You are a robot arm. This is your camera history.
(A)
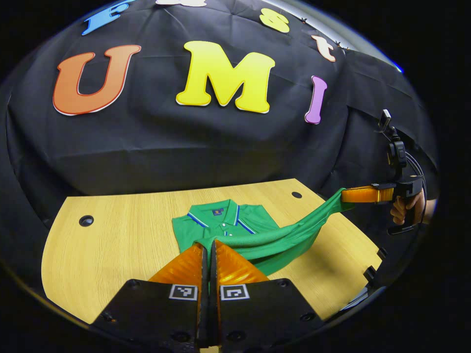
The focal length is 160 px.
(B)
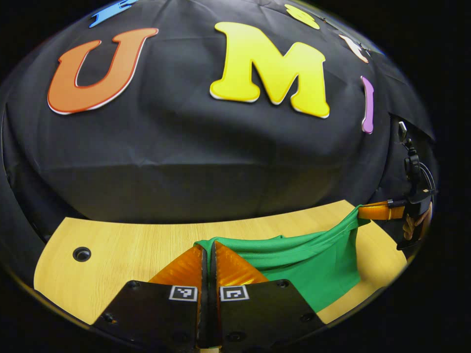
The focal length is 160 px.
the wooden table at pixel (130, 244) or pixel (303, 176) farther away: Pixel (303, 176)
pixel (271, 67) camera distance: 279 mm
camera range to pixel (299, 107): 339 mm
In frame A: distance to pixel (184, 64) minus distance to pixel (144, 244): 56 mm
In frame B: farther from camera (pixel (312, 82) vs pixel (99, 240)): Pixel (312, 82)
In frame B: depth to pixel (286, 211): 477 mm
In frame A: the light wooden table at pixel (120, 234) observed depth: 289 mm
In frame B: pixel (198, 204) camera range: 364 mm
